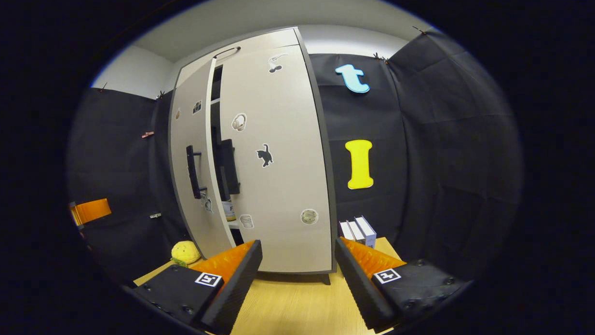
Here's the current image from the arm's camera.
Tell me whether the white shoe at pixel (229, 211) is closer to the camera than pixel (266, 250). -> Nope
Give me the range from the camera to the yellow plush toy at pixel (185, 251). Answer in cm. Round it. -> The yellow plush toy at pixel (185, 251) sits about 51 centimeters away.
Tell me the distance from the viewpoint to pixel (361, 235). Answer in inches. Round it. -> Pixel (361, 235) sits about 17 inches away.
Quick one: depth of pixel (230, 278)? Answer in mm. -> Roughly 67 millimeters from the viewpoint.
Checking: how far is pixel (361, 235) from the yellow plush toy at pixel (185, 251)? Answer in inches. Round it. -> Around 32 inches, point to point.
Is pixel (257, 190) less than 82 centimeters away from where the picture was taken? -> Yep
